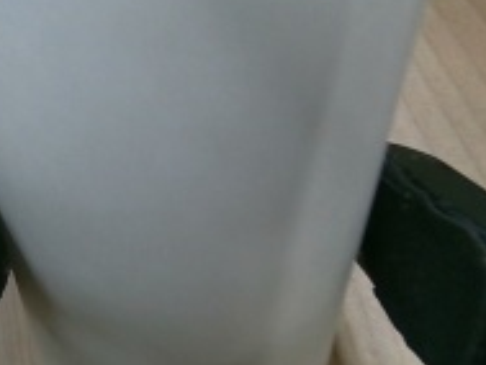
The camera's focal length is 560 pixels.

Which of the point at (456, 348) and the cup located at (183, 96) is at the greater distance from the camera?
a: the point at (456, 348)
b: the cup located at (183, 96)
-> a
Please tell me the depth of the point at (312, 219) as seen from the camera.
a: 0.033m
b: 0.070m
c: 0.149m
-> b
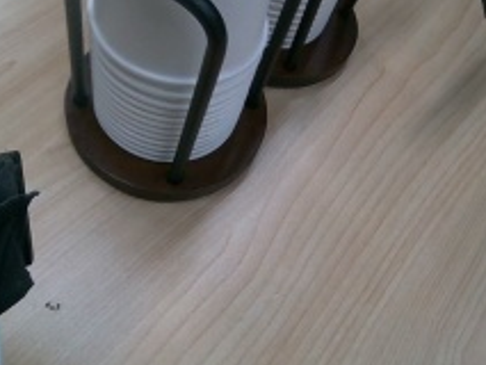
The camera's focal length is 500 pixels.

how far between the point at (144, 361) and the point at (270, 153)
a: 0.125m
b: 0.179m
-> a
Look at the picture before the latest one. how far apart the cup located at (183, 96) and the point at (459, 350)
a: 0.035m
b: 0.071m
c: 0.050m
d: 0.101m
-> c
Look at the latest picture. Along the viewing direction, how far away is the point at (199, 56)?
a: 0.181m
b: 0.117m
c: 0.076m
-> a
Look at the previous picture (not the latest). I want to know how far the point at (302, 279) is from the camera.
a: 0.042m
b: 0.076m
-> b
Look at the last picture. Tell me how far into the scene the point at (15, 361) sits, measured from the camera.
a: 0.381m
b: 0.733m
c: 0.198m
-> c
